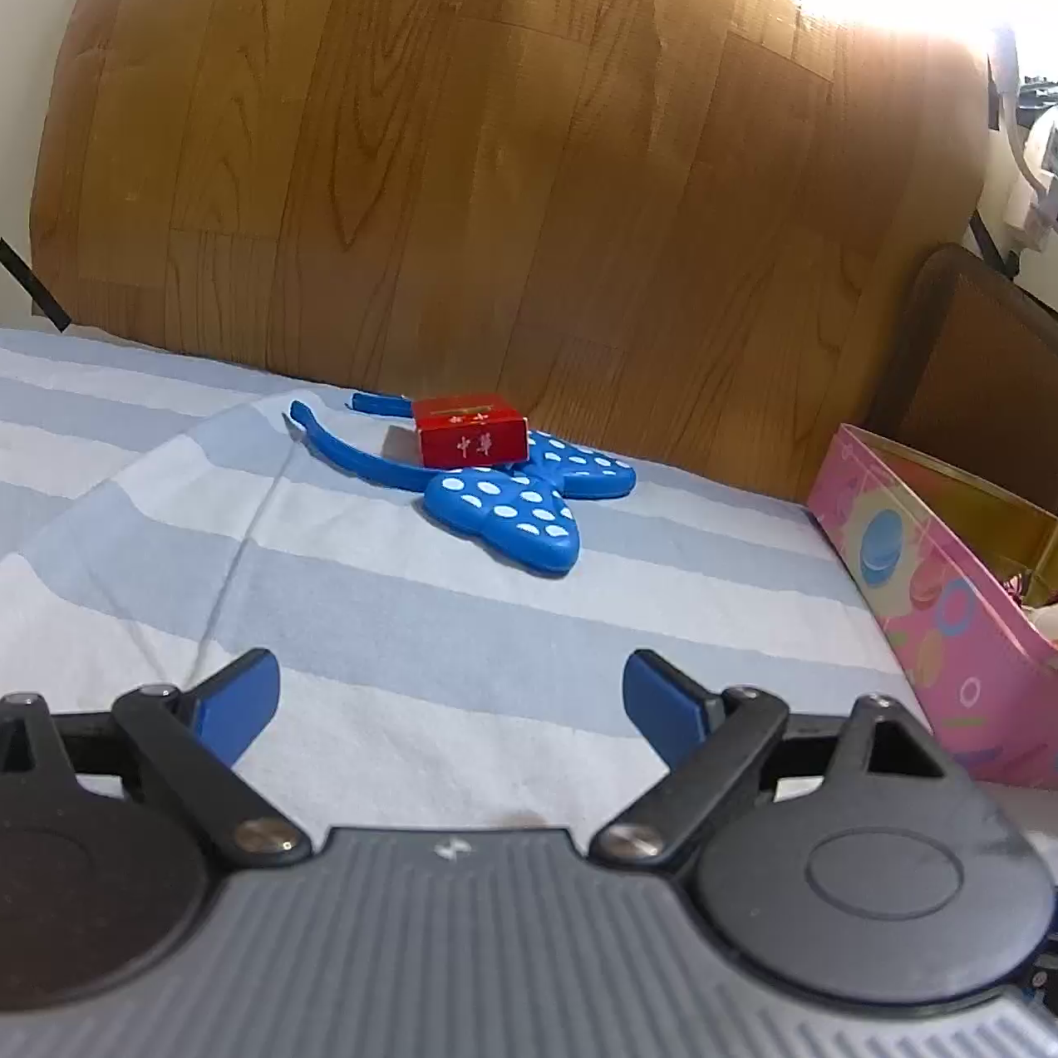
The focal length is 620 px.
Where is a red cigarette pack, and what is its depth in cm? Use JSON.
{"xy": [469, 444], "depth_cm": 30.8}
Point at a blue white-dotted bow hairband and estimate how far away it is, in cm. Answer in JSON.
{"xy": [514, 510], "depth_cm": 27.9}
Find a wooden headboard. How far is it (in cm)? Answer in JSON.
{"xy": [505, 186], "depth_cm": 36.9}
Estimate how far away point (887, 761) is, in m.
0.073
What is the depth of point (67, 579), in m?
0.189
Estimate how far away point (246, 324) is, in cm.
42.6
